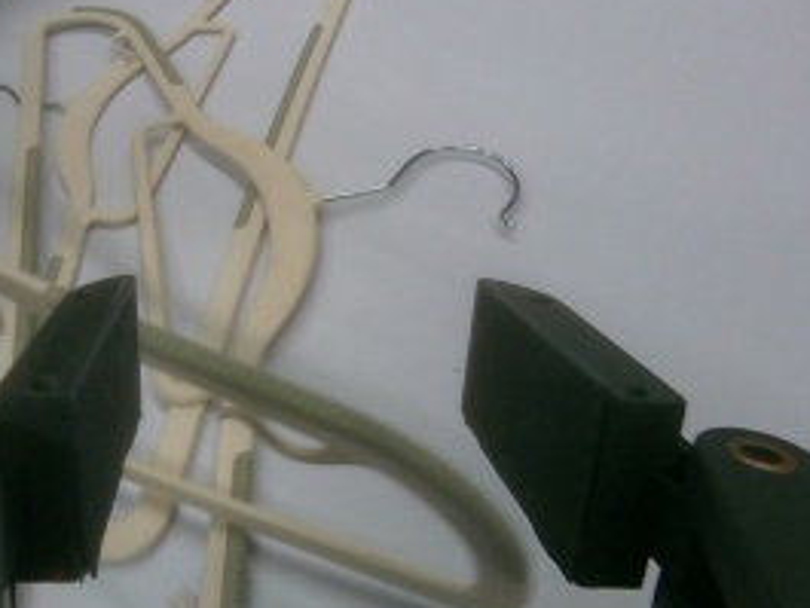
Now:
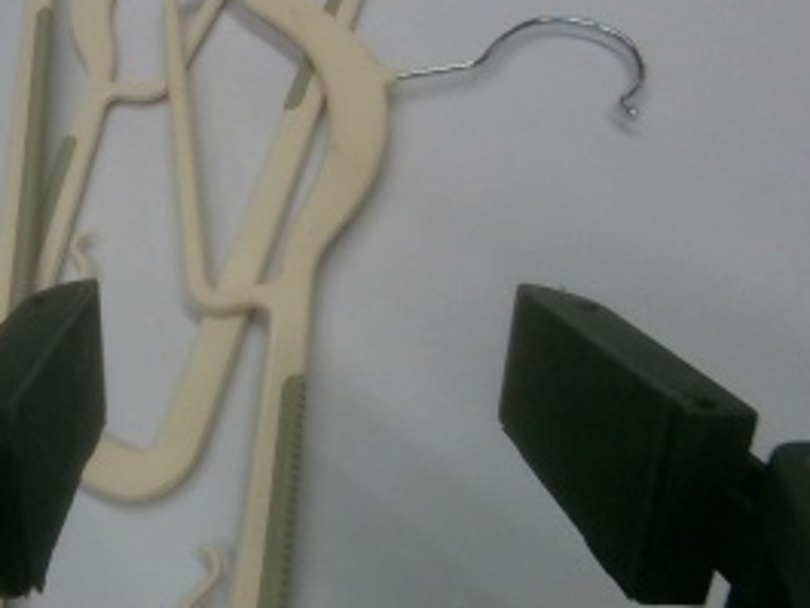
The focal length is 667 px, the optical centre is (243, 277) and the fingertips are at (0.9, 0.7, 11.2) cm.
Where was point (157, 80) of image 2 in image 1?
[129, 205]
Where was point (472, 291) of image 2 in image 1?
[387, 376]
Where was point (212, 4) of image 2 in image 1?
[173, 139]
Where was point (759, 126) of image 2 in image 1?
[610, 232]
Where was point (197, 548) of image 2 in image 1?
[167, 597]
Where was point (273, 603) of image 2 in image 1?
out of view
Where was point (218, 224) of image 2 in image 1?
[181, 328]
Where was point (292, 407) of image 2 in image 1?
[242, 478]
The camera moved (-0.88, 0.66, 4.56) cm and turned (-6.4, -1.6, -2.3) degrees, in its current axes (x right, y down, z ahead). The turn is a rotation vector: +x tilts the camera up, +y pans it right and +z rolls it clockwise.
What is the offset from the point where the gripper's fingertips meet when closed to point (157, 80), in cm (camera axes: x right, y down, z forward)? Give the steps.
Match in image 1: (129, 205)
Lens distortion: small
Without the rotation = (129, 205) rotated by (6.4, 1.6, 2.3) degrees = (151, 125)
Parallax in y = 125 − 80 = 45 px
Pixels from centre = 125 − 277 = -152 px
Depth = (focal length × move down − pixels from centre × move ahead) / parallax = (667 × 0.66 − (-152) × 4.56) / 45 = (440.22 − (-693.12)) / 45 = 1133.34 / 45 = 25.2 cm
Right of the camera = (x − centre x) × depth / focal length = (157 − 243) × 25.2 / 667 = -3.2 cm
Down from the camera = (y − centre y) × depth / focal length = (80 − 277) × 25.2 / 667 = -7.4 cm
Offset = (right, down, depth) − fingertips = (-3.2, -7.4, 25.2) − (0.9, 0.7, 11.2) = (-4.1, -8.1, 14.0) cm
Between the fingers? no
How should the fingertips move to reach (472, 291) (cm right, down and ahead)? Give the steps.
Match in image 1: (387, 376)
Lens distortion: small
Without the rotation = (387, 376) rotated by (6.4, 1.6, 2.3) degrees = (402, 307)
Parallax in x = 402 − 472 = -70 px
Pixels from centre = 402 − 243 = 159 px
Depth = (focal length × move right − pixels from centre × move ahead) / parallax = (667 × (-0.88) − 159 × 4.56) / (-70) = (-586.96 − 725.04) / (-70) = -1312 / (-70) = 18.7 cm
Right of the camera = (x − centre x) × depth / focal length = (472 − 243) × 18.7 / 667 = 6.4 cm
Down from the camera = (y − centre y) × depth / focal length = (291 − 277) × 18.7 / 667 = 0.4 cm
Offset = (right, down, depth) − fingertips = (6.4, 0.4, 18.7) − (0.9, 0.7, 11.2) = (5.5, -0.3, 7.5) cm
Between the fingers? no
